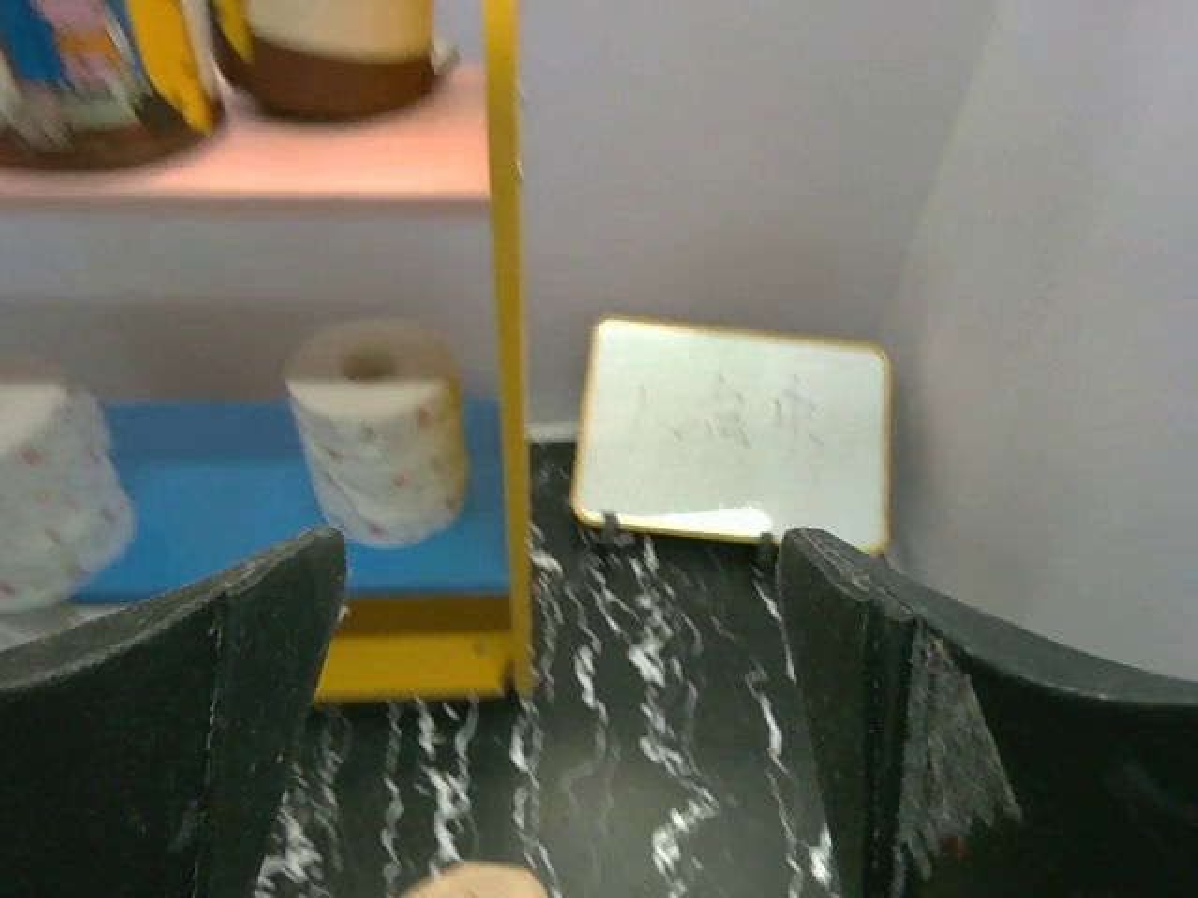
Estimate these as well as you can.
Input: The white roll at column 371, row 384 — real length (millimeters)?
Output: 153 millimeters.
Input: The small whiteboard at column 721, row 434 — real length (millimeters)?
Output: 297 millimeters.
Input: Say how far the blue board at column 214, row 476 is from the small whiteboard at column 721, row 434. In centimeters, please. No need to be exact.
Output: 44 centimeters.
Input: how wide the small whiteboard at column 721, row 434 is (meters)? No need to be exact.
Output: 0.21 meters.
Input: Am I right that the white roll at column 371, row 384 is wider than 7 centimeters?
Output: Yes.
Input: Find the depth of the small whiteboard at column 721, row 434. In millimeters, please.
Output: 716 millimeters.
